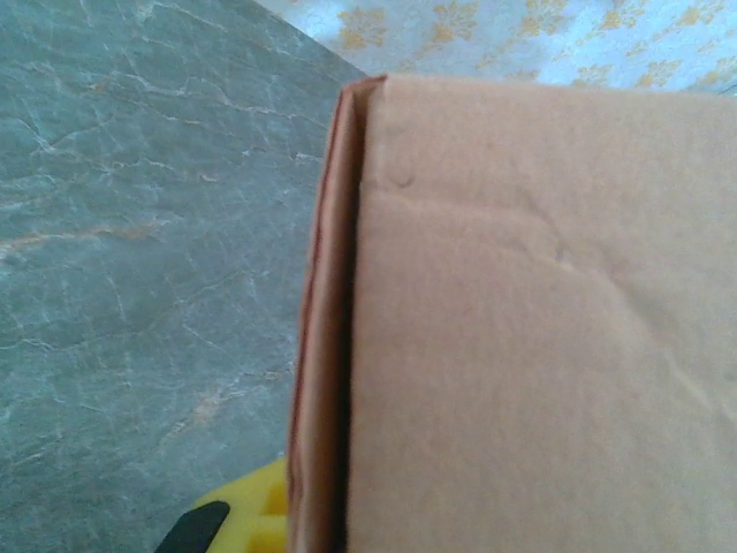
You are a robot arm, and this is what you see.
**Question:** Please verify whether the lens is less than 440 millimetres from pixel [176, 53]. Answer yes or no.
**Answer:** yes

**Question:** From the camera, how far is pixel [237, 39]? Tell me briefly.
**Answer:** Approximately 355 millimetres.

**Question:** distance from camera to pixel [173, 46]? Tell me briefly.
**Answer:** About 304 millimetres.

